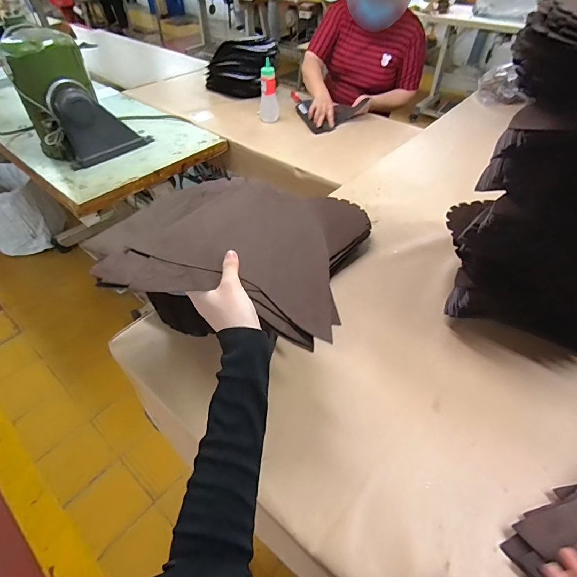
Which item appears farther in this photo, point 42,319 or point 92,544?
point 42,319

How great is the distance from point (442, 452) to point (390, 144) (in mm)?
974

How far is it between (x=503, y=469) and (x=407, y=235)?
49.3cm

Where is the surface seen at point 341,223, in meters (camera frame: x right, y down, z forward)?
(0.114, -0.141, 0.799)

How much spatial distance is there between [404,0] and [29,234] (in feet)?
5.958

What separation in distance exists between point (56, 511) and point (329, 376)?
1014 mm

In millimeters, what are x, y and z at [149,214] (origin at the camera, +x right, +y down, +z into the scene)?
(-181, -97, 481)

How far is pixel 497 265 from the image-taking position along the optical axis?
59.0 centimetres

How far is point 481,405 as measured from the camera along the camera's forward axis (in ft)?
1.797

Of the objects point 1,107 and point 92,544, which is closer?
point 92,544

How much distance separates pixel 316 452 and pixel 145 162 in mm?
961

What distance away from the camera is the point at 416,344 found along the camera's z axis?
2.038 ft

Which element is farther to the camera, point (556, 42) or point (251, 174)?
point (251, 174)

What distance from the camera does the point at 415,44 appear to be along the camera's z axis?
129.3cm

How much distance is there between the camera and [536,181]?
0.482 m

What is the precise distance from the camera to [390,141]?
3.927 feet

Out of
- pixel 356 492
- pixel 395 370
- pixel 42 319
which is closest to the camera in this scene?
pixel 356 492

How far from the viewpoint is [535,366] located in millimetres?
597

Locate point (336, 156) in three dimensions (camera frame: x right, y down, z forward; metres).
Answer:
(0.153, -0.417, 1.160)

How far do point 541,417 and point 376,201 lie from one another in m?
0.564

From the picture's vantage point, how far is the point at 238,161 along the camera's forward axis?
4.009 feet

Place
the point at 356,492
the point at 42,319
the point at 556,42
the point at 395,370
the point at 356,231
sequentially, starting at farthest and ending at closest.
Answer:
1. the point at 42,319
2. the point at 356,231
3. the point at 395,370
4. the point at 356,492
5. the point at 556,42

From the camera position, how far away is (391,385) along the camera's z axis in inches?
22.46
